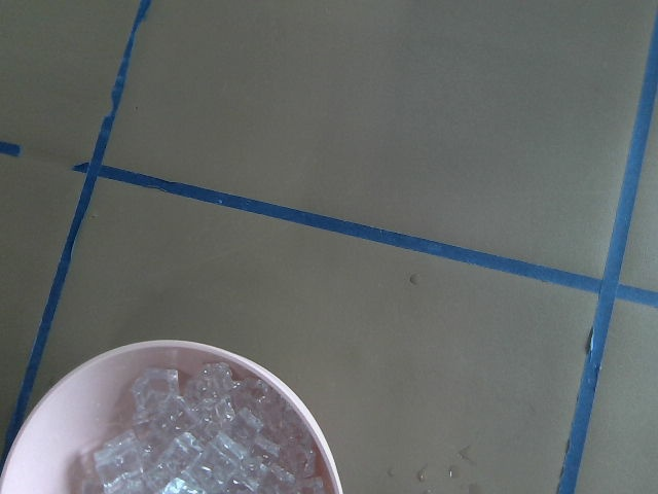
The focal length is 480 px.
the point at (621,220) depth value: 33.4 cm.
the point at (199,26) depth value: 39.4 cm.
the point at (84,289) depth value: 38.2 cm.
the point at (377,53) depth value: 37.1 cm.
